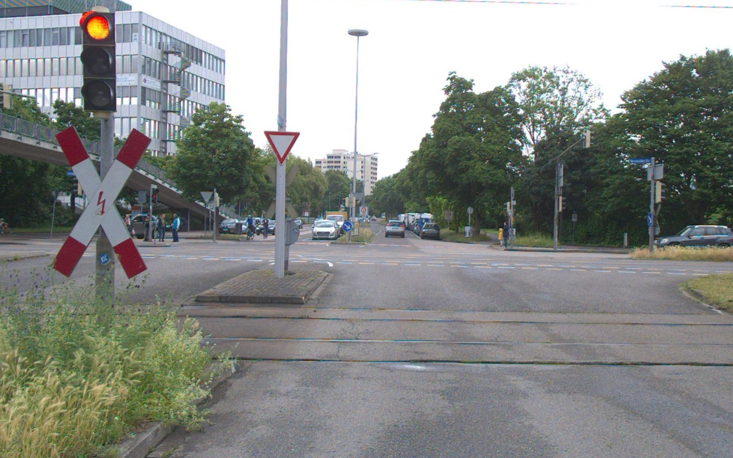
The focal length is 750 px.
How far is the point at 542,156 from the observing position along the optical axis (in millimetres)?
62544

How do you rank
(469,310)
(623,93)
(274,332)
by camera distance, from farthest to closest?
1. (623,93)
2. (469,310)
3. (274,332)

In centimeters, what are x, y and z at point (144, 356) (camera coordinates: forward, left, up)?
(577, 170, -93)

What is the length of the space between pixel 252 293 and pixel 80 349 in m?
8.06

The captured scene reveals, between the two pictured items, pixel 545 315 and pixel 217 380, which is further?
pixel 545 315

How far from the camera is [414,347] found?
9.13m

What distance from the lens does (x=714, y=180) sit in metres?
50.1

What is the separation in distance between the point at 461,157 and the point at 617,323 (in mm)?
53692

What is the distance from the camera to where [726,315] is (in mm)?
12923

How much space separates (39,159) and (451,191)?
113ft

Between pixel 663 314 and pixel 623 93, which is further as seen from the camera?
pixel 623 93

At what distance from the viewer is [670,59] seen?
55.4m

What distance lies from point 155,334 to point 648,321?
868 cm

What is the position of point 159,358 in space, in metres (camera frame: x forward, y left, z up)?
(6.13, 1.68, -1.01)

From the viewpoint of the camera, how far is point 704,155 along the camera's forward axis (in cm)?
5066

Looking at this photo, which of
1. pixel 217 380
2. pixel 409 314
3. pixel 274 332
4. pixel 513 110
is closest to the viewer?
pixel 217 380

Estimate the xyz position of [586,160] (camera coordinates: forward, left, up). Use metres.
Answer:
(60.25, -17.90, 5.30)

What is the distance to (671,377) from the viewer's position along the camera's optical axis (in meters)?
7.50

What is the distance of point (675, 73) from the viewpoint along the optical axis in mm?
57002

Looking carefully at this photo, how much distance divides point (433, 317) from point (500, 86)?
5803 centimetres

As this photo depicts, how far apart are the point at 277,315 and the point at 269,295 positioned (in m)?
1.88

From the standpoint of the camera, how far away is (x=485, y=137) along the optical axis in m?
65.4

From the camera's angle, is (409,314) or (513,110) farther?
(513,110)
